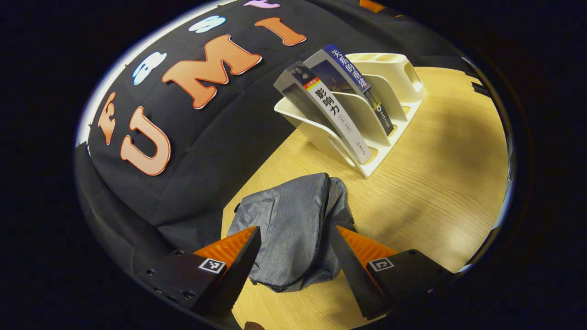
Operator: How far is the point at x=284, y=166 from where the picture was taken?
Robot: 541 millimeters
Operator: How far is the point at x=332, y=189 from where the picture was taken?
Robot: 247 millimeters
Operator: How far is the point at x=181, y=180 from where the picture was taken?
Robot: 552 millimeters
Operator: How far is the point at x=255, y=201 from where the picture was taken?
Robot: 416 millimeters
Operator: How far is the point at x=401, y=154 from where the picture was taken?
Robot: 221 millimeters
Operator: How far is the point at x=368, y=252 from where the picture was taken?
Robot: 82 millimeters
